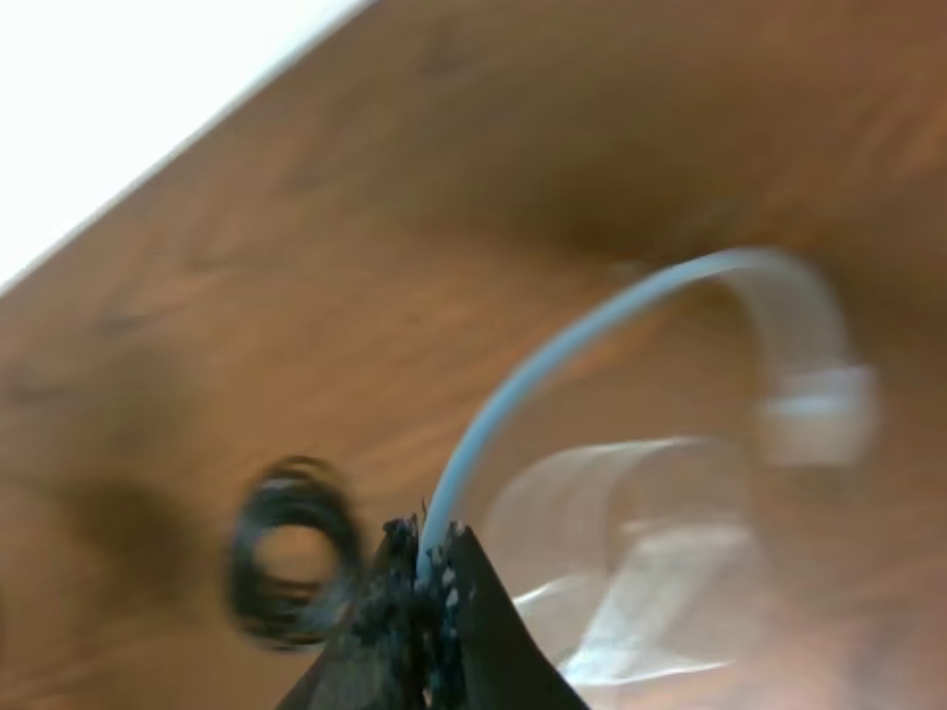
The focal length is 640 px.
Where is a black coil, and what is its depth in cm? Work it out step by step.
Pixel: (287, 610)
Edge pixels: (296, 456), (296, 647)
Apparent size = 647 - 456 = 191 px
Physical size ≈ 12.3 cm
Distance from the camera = focal length * physical size / apparent size = 640 * 12.3 / 191 = 41.2 cm
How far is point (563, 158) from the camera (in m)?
0.426
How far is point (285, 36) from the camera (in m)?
0.501
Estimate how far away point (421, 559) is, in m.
0.085
